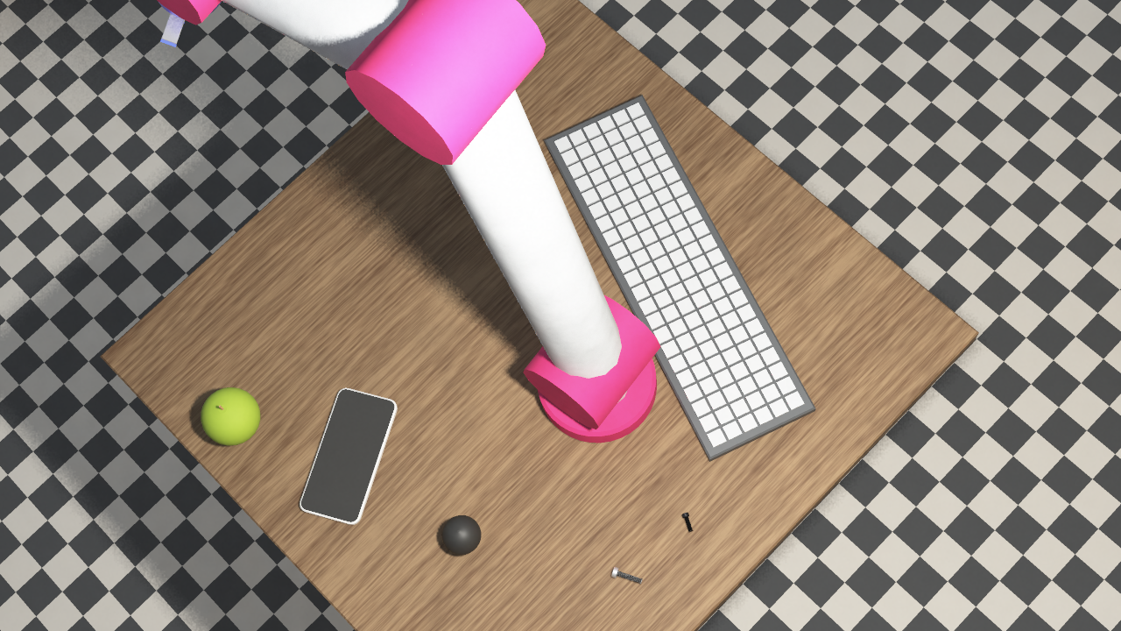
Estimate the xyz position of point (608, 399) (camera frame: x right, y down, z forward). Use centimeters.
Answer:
(4.9, 8.7, 155.8)

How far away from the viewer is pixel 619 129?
1.778 metres

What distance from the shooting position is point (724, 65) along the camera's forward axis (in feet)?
8.708

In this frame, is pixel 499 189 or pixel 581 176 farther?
pixel 581 176

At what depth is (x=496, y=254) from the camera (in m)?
1.313

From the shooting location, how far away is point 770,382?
5.436ft

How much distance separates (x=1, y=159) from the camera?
2.723 meters

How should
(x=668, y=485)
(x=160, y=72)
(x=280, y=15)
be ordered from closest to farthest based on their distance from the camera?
(x=280, y=15)
(x=668, y=485)
(x=160, y=72)

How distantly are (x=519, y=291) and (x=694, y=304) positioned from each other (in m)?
0.375

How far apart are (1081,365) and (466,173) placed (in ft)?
5.098

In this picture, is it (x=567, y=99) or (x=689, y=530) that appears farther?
(x=567, y=99)

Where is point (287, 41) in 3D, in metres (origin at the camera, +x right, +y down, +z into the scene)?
(-0.499, -0.501, 2.751)

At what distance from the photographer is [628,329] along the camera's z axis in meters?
1.558

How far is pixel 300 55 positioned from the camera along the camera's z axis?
8.985 ft

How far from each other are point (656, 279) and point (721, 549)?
31.4 cm

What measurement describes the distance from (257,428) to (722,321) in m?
0.537

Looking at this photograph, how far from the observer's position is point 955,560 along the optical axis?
2332mm
